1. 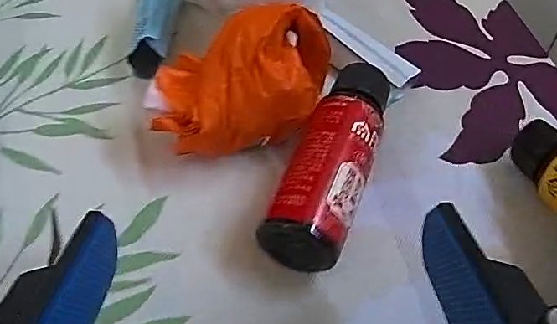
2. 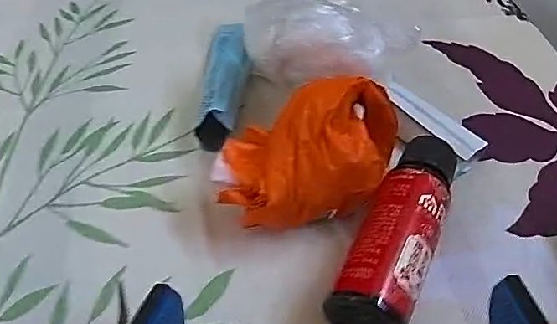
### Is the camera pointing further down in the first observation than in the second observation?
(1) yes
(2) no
1

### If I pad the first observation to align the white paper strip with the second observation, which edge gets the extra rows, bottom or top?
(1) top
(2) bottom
1

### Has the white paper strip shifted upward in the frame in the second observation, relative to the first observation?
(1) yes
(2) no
2

